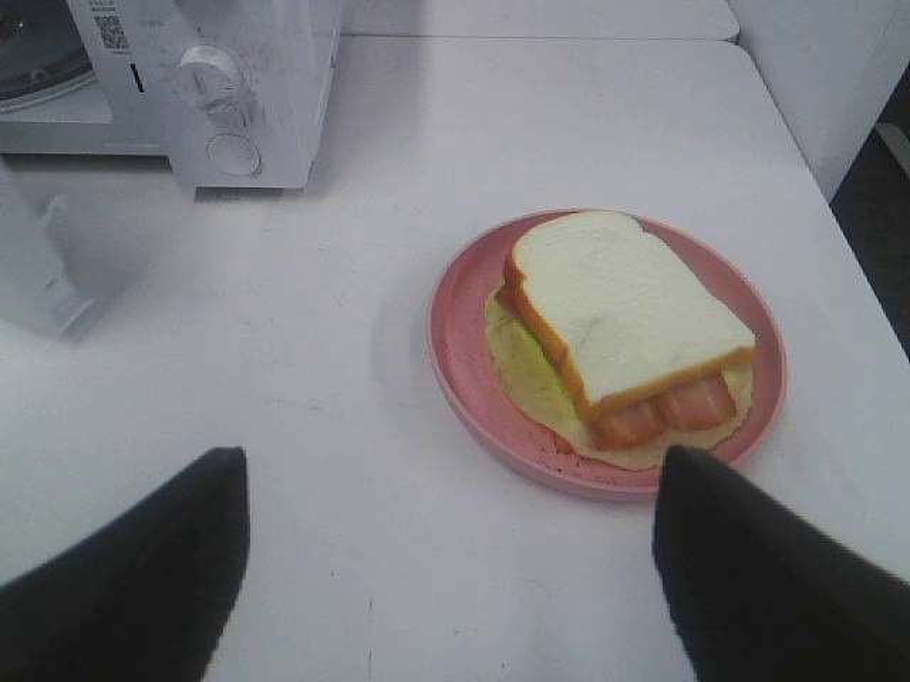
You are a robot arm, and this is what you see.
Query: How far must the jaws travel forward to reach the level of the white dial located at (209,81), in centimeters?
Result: 35.4 centimeters
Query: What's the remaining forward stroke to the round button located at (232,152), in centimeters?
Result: 40.0 centimeters
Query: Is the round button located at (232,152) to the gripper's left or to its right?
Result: left
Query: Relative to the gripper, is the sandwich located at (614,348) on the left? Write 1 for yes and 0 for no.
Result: 0
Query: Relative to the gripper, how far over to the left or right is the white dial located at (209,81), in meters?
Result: left: 0.140 meters
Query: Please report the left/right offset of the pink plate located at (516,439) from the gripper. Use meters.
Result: right: 0.039 meters
